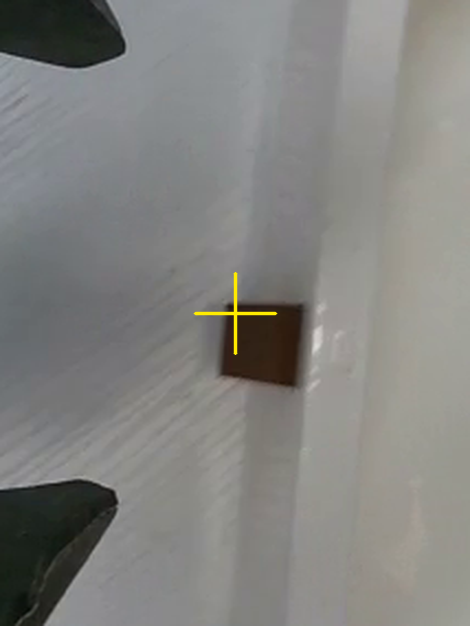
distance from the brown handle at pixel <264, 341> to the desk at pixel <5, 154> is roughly 97 mm
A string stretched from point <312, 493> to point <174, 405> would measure 79 mm.
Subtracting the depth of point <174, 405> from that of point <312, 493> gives -70 mm.
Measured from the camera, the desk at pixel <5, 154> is 252 mm away.
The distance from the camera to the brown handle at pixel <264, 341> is 225 mm.
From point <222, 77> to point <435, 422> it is 124 mm.
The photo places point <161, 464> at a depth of 256 mm.
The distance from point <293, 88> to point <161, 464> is 119 mm.
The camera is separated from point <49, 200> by 253 mm.
